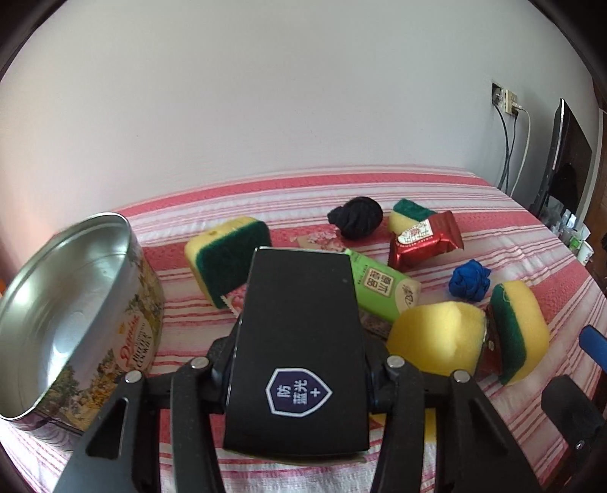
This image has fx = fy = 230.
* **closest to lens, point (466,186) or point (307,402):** point (307,402)
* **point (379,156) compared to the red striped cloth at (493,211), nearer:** the red striped cloth at (493,211)
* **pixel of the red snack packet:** (425,243)
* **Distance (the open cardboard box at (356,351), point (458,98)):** not in frame
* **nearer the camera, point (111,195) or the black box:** the black box
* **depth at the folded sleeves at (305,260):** not in view
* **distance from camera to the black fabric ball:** 20 cm
